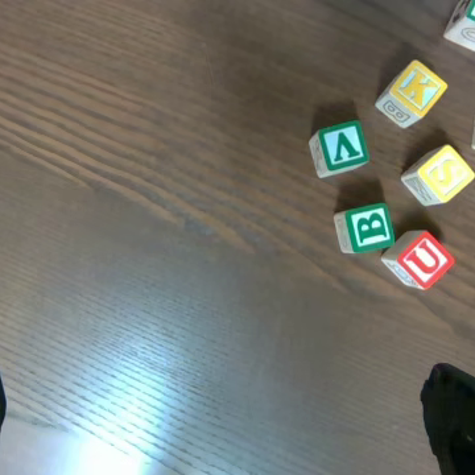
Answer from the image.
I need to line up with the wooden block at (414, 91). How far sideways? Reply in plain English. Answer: Should be 14.3 cm right.
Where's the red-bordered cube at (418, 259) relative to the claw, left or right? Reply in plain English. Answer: Right, I think.
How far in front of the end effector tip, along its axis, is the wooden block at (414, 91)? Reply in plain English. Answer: Around 24.0 cm to go.
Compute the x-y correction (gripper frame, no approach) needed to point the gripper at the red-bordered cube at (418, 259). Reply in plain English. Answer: Shift 14.5 cm right and 7.1 cm down.
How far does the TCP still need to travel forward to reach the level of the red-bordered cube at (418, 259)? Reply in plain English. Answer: 18.8 cm more.
